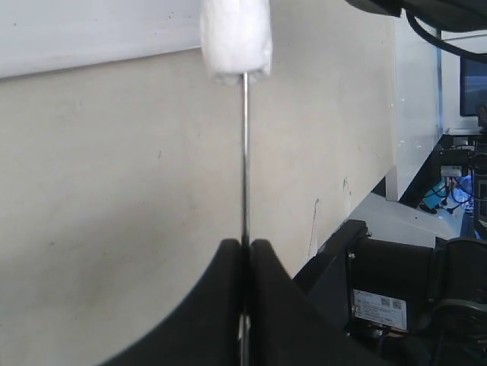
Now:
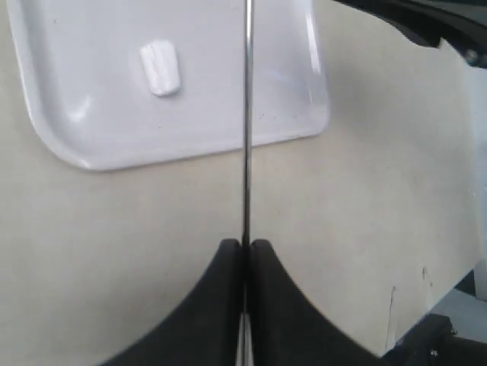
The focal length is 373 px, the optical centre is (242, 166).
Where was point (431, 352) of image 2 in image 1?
[349, 255]
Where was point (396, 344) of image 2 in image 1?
[318, 251]
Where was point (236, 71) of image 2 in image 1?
out of view
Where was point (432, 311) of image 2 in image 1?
[350, 217]
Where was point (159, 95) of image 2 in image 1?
out of view
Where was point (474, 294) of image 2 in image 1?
[384, 196]
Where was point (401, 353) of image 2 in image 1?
[322, 259]
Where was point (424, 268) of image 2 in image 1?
[345, 178]
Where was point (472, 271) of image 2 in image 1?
[384, 177]
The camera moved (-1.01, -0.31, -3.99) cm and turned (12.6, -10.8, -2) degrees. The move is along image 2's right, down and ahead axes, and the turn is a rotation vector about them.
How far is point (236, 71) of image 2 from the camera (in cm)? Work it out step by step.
Same point in image 1: out of view, so can't triangulate
Depth ≈ 27.9 cm
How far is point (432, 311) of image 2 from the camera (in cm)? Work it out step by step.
Same point in image 1: (350, 217)
Lens distortion: small
Corrected for the turn = (350, 217) rotated by (-12.6, 10.8, 2) degrees = (438, 319)
Disparity in y = 319 − 311 = 8 px, too small to triangulate
Depth ≈ 51.5 cm
